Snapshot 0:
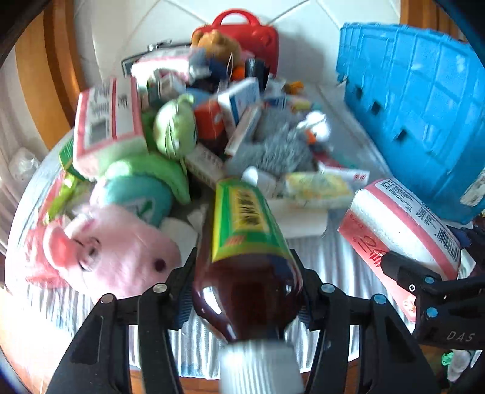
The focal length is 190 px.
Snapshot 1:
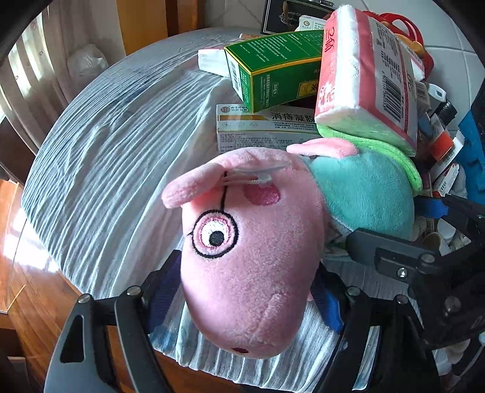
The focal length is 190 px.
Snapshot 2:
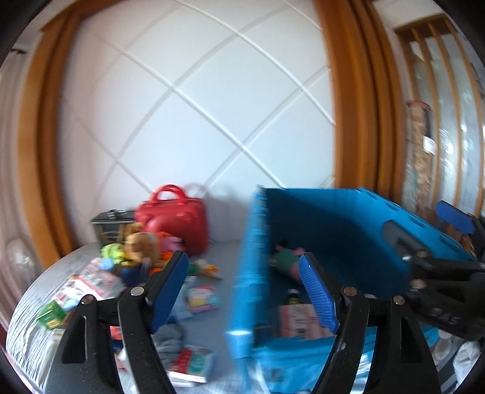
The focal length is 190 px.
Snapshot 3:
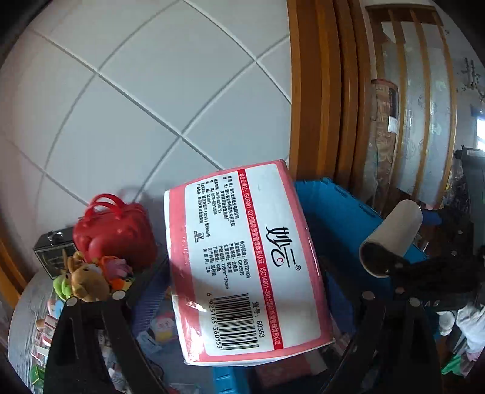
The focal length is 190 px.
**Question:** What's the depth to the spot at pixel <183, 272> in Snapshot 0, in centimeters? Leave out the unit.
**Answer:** 8.7

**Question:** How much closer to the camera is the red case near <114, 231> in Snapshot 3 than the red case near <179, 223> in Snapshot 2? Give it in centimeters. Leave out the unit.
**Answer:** 18.0

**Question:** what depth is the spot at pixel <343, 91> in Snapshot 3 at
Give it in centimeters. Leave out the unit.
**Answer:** 61.1

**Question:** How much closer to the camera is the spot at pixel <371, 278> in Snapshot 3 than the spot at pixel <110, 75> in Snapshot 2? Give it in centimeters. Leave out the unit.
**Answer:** 25.2

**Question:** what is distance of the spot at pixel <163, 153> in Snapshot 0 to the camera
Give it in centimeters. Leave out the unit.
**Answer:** 19.5

